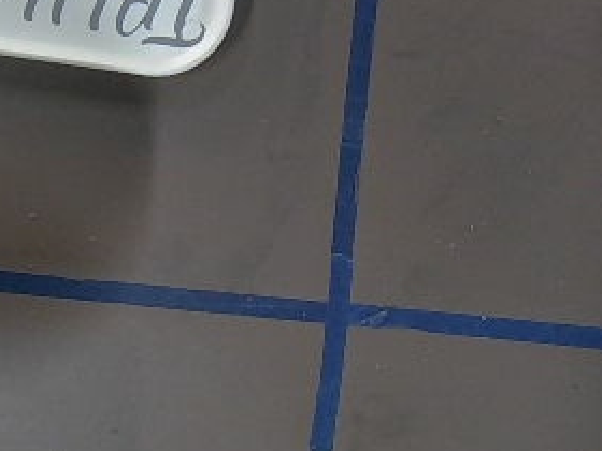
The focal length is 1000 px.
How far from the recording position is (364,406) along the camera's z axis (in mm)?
456

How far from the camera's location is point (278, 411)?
0.455 meters

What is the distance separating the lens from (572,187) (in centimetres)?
46.1

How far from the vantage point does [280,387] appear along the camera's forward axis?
0.455 m

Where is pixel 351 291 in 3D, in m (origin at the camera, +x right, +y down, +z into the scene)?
(0.023, 0.030, 0.457)

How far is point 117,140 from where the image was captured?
45.6cm

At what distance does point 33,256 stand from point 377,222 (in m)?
0.157

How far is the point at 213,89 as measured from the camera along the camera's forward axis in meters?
0.457

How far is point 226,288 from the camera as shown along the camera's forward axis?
0.456m

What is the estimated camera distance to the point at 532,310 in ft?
1.506

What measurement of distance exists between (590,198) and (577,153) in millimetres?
21

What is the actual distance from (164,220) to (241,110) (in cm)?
6.1

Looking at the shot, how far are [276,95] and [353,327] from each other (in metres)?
0.111

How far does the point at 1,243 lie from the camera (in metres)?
0.453

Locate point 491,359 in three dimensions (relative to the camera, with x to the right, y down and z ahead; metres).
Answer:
(0.088, 0.062, 0.458)

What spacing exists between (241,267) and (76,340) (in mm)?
83

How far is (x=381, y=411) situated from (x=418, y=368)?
26mm

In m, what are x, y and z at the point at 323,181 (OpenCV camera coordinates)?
(0.010, -0.020, 0.458)
